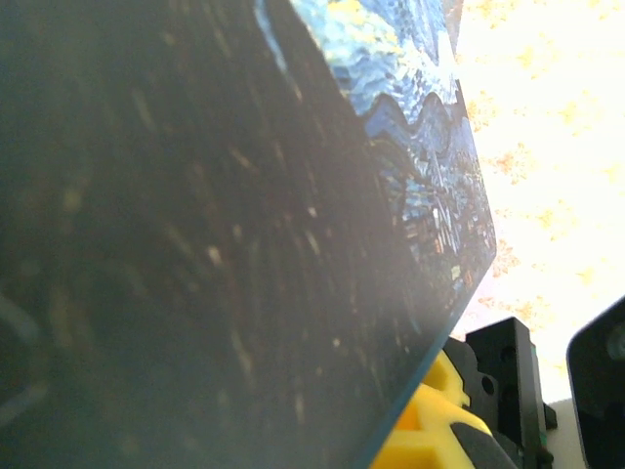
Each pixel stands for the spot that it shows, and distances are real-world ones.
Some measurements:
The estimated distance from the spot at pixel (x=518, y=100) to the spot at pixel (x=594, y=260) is 9.5 inches.
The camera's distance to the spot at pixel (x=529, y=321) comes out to 22.2 inches.
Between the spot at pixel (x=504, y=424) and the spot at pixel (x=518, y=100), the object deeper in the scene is the spot at pixel (x=518, y=100).
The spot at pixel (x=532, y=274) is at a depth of 21.8 inches.
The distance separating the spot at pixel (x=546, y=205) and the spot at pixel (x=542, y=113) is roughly 5.0 inches.
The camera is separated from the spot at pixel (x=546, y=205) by 21.0 inches.
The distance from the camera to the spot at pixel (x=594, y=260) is 20.3 inches.
